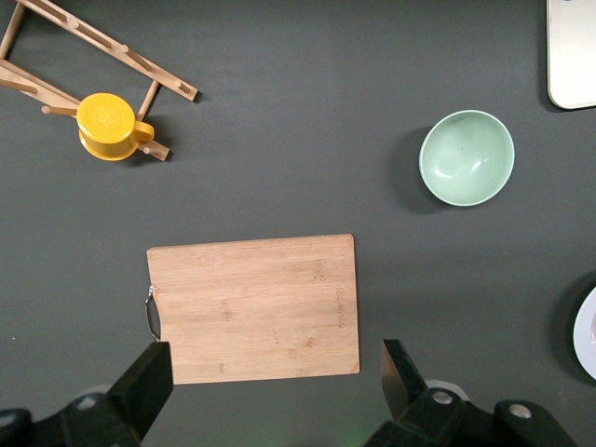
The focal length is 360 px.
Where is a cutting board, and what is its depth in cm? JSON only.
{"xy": [251, 309], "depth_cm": 59.6}
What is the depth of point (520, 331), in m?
0.61
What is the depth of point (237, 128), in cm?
56.0
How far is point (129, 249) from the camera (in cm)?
59.2
